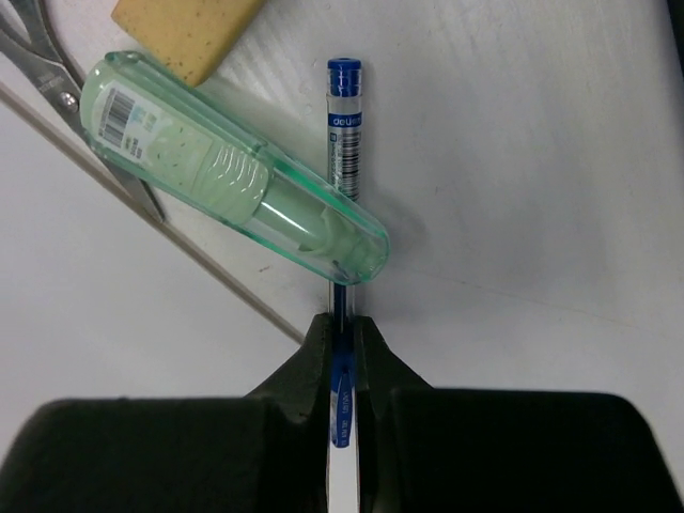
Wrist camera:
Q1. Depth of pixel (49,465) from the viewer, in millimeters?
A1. 31 millimeters

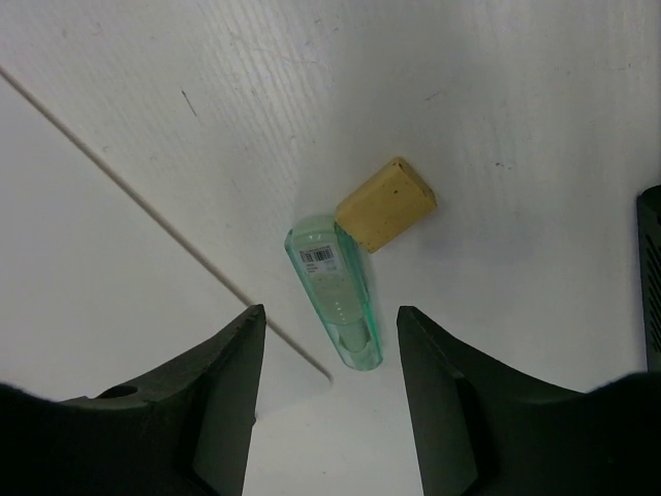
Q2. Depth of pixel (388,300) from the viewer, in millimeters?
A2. 187 millimeters

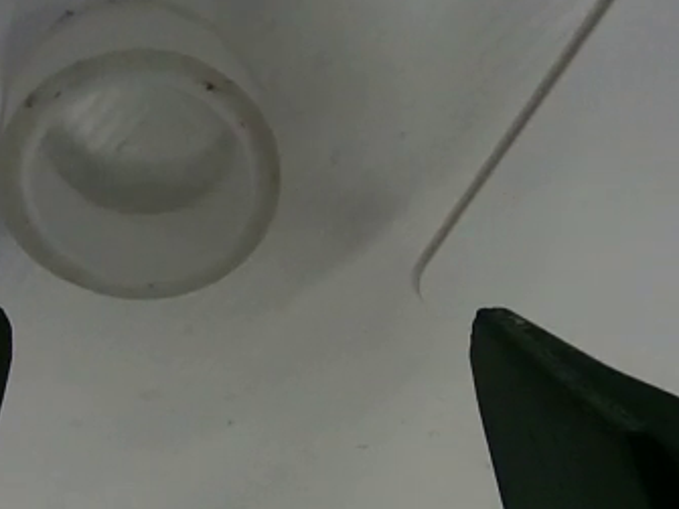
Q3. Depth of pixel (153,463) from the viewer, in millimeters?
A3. 214 millimeters

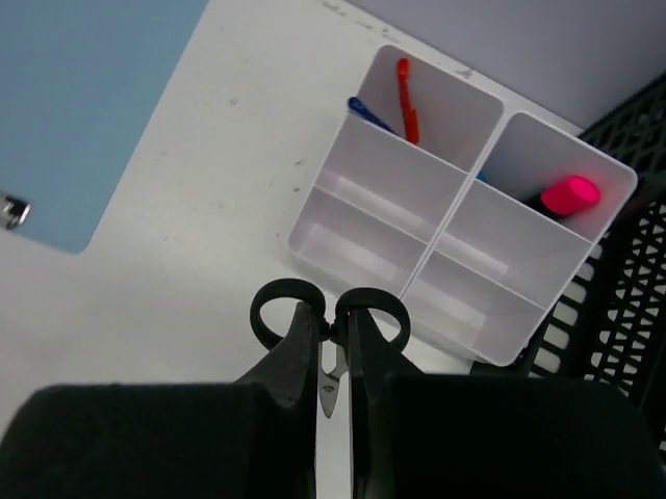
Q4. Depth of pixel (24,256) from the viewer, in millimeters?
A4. 354 millimeters

